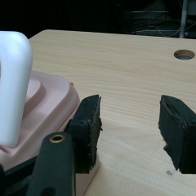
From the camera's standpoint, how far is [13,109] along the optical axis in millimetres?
121

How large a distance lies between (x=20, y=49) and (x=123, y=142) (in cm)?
20.8

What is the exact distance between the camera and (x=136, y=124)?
0.969ft

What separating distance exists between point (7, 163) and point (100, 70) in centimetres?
33.8

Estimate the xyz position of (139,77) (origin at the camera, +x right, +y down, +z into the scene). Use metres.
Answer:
(0.091, -0.046, 0.385)

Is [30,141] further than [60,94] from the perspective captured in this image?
No

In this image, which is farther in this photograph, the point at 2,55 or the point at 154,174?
the point at 154,174

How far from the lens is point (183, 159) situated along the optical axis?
0.235ft

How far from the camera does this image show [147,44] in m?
0.483

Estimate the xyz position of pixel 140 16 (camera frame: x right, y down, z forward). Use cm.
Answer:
(55.7, -105.3, 224.7)

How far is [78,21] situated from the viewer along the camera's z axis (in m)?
1.743

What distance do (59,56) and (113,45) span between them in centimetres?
15.7

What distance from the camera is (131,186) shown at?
226 mm

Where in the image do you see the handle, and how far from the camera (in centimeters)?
(11, 82), 11.8 centimeters

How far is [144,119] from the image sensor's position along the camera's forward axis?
29.9 centimetres

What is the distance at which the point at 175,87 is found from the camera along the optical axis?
1.111 feet

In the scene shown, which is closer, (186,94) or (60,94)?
(60,94)

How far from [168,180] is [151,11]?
232.3cm
